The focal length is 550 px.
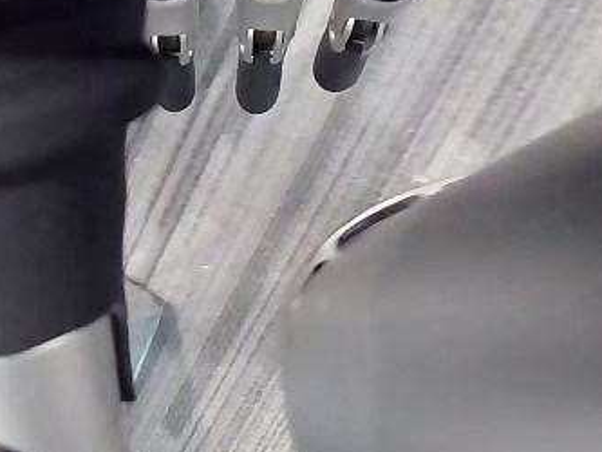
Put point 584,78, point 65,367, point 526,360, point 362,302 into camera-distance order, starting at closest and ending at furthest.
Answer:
point 65,367
point 526,360
point 362,302
point 584,78

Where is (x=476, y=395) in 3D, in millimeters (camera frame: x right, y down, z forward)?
(23, 23, 82)

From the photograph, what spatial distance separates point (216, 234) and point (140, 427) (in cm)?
26.0

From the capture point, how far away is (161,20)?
0.443ft

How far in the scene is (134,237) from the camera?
630mm

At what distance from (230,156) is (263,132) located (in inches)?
1.74

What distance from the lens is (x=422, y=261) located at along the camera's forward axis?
96 millimetres

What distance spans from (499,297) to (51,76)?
0.230 ft

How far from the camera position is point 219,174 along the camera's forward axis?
0.609 meters

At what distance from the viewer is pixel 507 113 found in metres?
0.562

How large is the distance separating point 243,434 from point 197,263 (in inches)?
7.93

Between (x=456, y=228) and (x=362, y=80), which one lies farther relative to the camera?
(x=362, y=80)

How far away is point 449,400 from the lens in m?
0.084

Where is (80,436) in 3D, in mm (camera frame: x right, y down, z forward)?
(-25, 24, 58)

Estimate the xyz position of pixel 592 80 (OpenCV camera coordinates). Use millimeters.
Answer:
(251, -130, 553)

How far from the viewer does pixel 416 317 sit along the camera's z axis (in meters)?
0.094

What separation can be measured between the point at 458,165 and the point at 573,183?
1.607 feet

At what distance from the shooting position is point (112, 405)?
63 mm

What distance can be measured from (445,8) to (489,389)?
54.9 centimetres

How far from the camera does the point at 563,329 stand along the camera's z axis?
0.257ft

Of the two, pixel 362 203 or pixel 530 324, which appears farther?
pixel 362 203

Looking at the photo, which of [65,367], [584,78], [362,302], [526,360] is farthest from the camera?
[584,78]

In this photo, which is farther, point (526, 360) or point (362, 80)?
point (362, 80)
